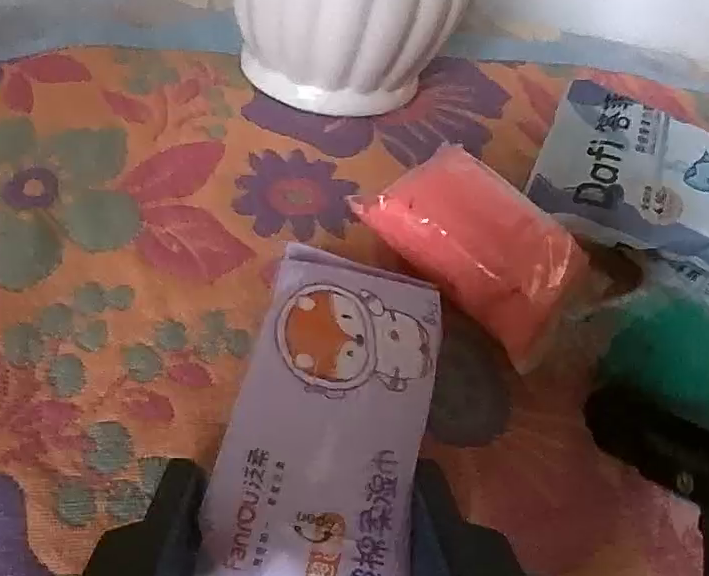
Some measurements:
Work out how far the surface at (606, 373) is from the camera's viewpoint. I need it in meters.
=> 0.151 meters
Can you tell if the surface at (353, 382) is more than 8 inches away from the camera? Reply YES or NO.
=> NO
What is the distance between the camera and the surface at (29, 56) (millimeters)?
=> 210 millimeters
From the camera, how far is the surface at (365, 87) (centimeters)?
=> 21.6 centimeters
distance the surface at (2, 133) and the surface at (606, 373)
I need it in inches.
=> 7.9 inches
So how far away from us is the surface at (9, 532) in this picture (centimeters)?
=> 10.3 centimeters
